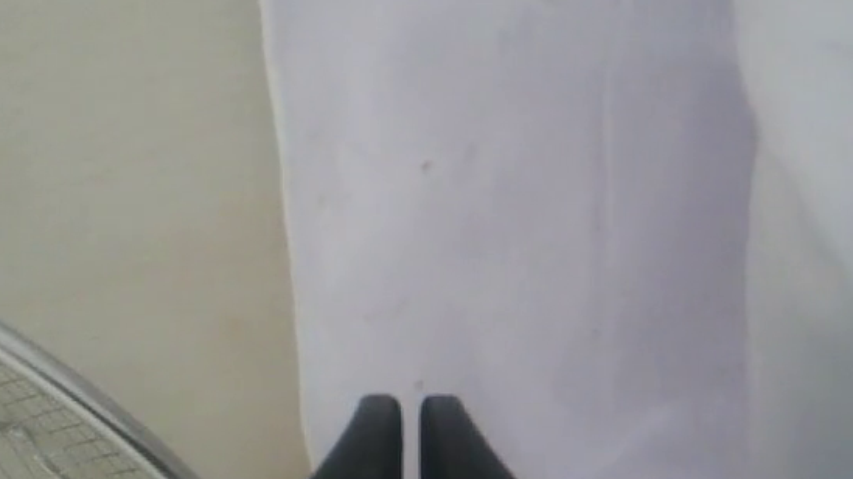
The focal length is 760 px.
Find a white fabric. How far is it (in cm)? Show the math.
Pixel: (516, 146)
Opposite edges: (297, 304), (741, 260)
Span in the image = √((741 − 297)² + (304 − 260)²) = 446 px
Real span ≈ 15.5 cm
Distance from the camera = focal length × real span / span in the image = 760 × 15.5 / 446 = 26.4 cm
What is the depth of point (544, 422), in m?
0.262
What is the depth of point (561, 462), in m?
0.266
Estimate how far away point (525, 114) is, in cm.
25.0
